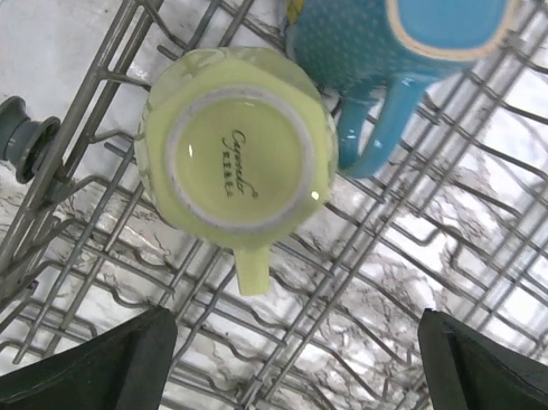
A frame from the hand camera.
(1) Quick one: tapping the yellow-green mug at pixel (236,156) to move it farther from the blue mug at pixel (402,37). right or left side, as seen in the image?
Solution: right
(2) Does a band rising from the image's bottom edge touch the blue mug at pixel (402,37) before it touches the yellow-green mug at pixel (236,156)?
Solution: no
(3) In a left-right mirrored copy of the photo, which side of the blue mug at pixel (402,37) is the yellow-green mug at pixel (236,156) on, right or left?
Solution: right
